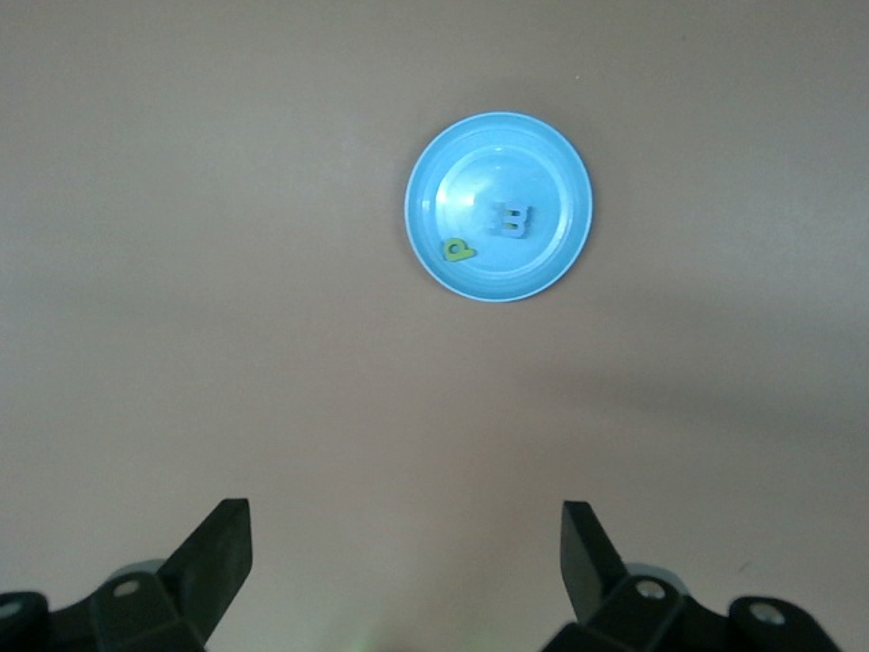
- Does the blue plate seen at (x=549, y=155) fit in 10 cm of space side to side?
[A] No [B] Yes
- [A]
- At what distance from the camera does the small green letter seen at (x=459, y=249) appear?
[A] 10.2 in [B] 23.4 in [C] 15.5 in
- [B]
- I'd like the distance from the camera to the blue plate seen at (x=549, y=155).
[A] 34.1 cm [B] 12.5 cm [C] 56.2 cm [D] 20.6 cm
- [C]
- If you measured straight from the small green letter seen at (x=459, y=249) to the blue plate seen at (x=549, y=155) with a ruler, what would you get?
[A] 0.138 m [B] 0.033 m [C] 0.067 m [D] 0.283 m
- [A]
